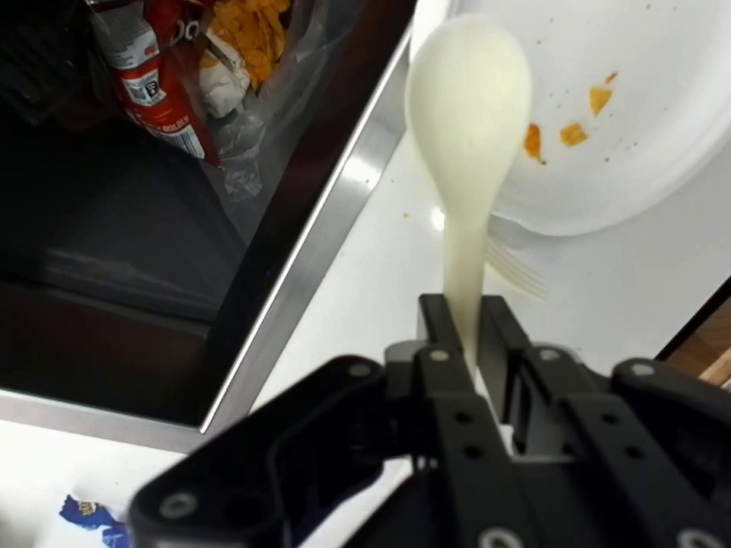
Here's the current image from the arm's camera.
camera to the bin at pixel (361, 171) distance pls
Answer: 22.1 centimeters
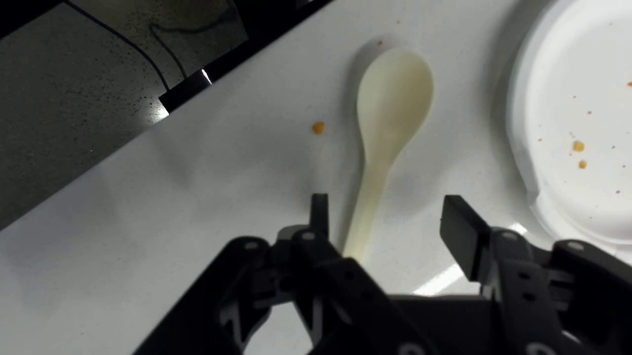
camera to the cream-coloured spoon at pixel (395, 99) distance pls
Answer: 17.1 centimeters
